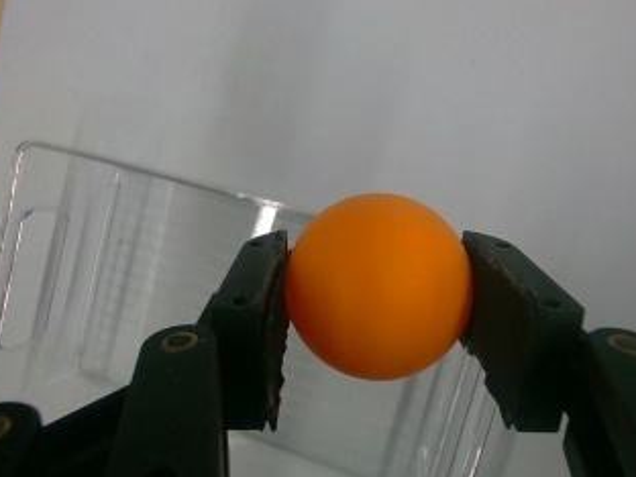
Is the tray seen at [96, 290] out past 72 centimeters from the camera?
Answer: no
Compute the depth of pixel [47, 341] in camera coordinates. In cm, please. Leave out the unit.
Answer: 33.9
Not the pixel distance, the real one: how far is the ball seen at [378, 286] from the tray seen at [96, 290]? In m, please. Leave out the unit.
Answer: 0.302
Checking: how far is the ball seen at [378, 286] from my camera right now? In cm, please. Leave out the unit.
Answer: 7.7
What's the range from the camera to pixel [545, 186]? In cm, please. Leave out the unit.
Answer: 24.7
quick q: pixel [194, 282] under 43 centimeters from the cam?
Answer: yes
